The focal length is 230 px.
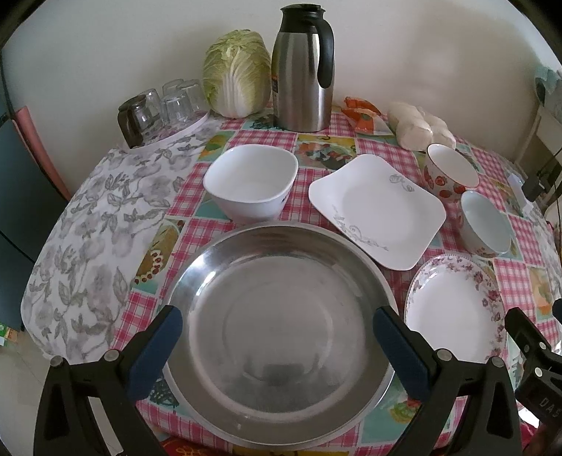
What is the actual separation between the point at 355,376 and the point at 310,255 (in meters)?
0.143

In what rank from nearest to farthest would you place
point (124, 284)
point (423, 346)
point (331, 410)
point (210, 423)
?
point (423, 346), point (210, 423), point (331, 410), point (124, 284)

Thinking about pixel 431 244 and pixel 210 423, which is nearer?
pixel 210 423

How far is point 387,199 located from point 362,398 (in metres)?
0.268

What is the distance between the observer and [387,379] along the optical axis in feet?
0.493

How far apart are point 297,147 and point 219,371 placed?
0.370m

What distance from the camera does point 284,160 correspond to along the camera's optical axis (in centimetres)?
28.8

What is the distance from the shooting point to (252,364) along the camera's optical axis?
19.1 centimetres

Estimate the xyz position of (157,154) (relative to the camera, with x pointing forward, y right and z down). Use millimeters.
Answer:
(420, -266, -165)

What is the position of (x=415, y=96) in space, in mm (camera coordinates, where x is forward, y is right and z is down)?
(471, 379, -378)

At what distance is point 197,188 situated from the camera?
1.121ft

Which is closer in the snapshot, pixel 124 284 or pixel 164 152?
pixel 124 284

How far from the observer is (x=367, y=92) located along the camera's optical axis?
1.656 feet

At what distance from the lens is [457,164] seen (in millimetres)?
315

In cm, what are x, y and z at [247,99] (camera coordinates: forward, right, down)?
(42.0, -6.9, -27.4)

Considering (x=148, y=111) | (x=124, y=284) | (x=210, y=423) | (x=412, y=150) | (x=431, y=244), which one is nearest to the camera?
(x=210, y=423)

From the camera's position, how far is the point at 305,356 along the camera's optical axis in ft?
0.640

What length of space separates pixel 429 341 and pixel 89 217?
22.59 inches

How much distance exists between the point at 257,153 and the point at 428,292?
289 millimetres

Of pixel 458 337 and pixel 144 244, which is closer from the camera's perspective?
pixel 458 337

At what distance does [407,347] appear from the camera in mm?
69

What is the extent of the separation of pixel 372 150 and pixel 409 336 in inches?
15.50

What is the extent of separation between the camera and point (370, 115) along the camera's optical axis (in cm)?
40.7
